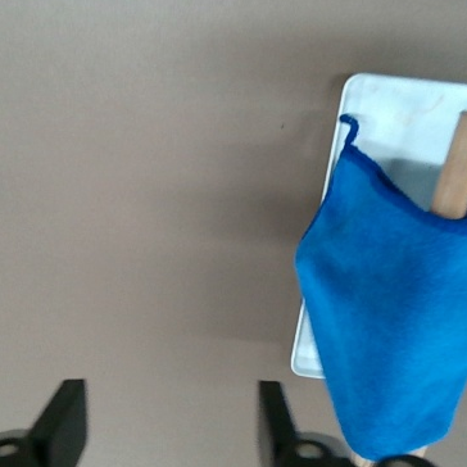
what move, relative to the hand itself, reaches the towel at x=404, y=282
=> 4.4 inches to the right / 1.3 inches up / 3.4 inches forward
